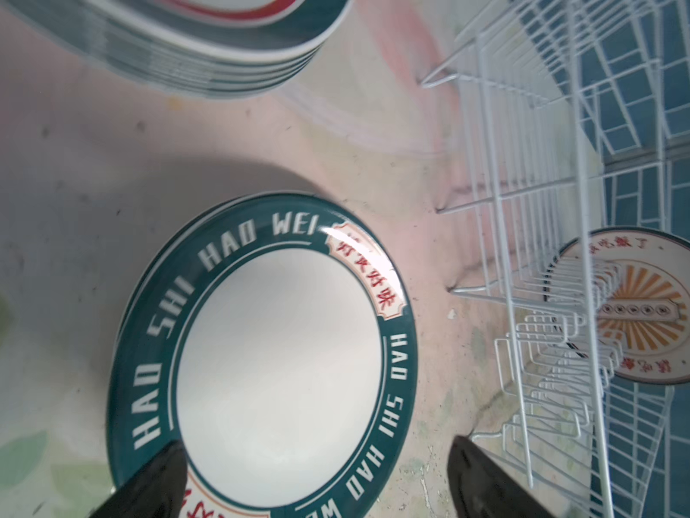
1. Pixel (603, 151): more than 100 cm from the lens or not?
No.
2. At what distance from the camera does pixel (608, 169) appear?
75.6 cm.
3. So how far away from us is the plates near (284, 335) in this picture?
17.3 cm.
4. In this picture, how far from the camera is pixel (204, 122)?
16.0 cm.
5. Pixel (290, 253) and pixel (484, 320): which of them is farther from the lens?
Pixel (484, 320).
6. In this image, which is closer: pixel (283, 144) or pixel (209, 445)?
Pixel (209, 445).
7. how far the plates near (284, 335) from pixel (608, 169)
89.5 cm.
